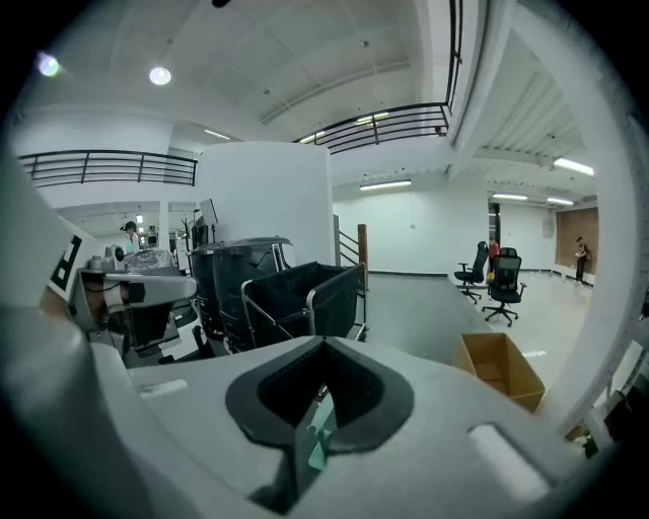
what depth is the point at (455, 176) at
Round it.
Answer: Estimated at 2.8 m.
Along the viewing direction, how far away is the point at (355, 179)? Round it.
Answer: Maybe 3.8 m.
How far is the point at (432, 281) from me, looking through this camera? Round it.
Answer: Approximately 3.1 m.
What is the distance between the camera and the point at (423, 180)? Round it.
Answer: 3.2 m or so.
